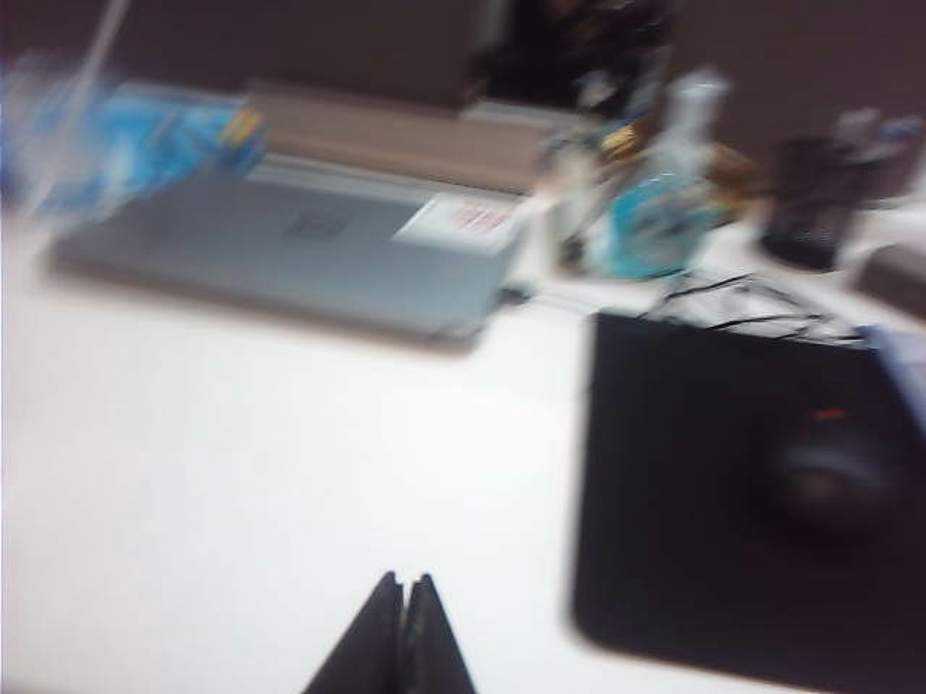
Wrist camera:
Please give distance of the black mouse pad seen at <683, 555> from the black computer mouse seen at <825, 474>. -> 82 millimetres.
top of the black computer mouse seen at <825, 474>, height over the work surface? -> 33 millimetres.
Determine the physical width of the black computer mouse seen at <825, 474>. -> 65 millimetres.
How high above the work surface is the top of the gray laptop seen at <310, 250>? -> 23 millimetres.
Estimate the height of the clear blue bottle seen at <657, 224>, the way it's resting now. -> 152 millimetres.
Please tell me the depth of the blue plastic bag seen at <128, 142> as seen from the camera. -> 647 millimetres.
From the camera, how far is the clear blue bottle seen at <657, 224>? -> 542 millimetres.
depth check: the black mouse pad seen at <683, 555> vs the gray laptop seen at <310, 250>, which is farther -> The gray laptop.
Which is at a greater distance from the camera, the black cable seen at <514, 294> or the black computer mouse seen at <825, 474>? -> The black cable.
